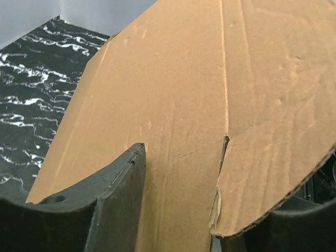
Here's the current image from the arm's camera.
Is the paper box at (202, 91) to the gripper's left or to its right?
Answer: right
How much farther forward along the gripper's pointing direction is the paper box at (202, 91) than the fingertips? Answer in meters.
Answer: 0.018
